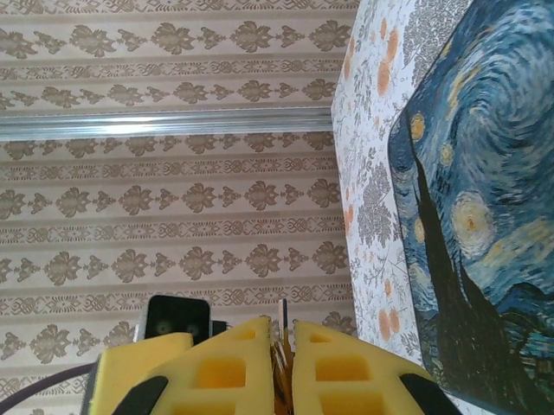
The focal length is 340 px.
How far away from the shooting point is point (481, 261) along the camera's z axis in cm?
11.1

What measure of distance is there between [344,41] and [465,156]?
558 millimetres

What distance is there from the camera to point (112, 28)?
54.7 centimetres

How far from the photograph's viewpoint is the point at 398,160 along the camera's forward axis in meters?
0.17

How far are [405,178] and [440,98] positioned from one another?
0.151 ft

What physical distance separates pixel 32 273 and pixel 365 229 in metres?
0.65

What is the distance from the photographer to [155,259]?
2.255 feet

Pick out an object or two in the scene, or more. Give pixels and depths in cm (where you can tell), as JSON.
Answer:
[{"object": "box lid", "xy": [485, 199], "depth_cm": 10.7}, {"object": "key", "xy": [283, 319]}]

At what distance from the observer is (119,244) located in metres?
0.70

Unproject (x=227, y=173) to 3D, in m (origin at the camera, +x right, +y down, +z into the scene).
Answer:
(-0.116, -0.075, 0.754)

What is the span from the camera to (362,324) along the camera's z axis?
530mm

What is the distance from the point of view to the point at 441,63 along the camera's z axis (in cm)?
12.8

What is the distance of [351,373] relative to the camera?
73 mm

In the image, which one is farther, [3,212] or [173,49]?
[3,212]

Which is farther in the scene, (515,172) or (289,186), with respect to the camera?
(289,186)

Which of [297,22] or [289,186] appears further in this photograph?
[289,186]

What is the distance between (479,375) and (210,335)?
15.5 centimetres

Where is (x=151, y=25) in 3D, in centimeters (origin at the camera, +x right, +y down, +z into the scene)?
(-20.8, -29.6, 54.5)
